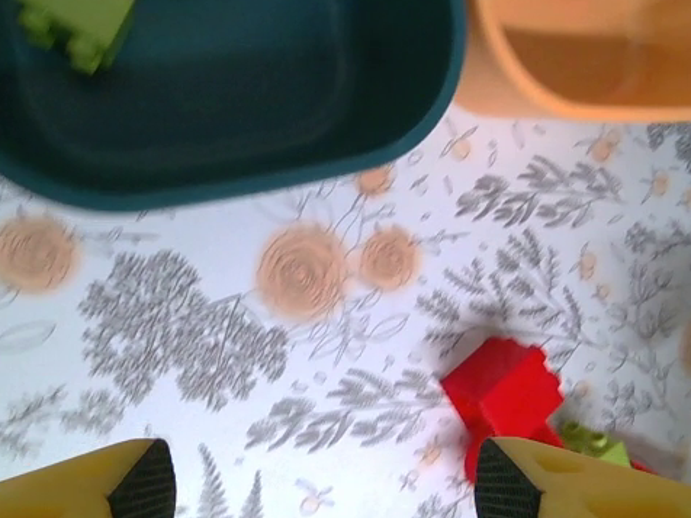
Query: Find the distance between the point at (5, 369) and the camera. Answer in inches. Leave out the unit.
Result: 7.9
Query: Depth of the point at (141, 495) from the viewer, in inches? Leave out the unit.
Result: 3.1
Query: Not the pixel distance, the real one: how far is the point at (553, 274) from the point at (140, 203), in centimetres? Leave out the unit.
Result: 22.2
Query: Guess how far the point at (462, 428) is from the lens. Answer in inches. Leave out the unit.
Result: 11.1
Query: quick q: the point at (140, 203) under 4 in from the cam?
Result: no
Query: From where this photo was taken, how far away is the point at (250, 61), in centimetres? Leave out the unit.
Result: 22.5
